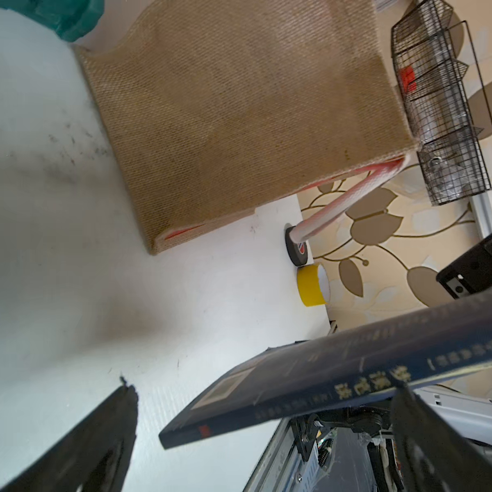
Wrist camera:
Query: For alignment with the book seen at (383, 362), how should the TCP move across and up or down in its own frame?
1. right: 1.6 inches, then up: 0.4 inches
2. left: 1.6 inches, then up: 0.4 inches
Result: 1
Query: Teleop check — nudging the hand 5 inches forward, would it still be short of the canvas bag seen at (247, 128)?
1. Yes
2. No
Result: 1
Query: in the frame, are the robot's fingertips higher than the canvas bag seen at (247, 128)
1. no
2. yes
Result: 1
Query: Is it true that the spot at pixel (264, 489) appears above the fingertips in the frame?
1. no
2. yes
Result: 1
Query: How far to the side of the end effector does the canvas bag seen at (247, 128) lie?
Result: Left: 0.6 inches.
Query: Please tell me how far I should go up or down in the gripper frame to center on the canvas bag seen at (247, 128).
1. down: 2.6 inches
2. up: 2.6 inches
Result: 2
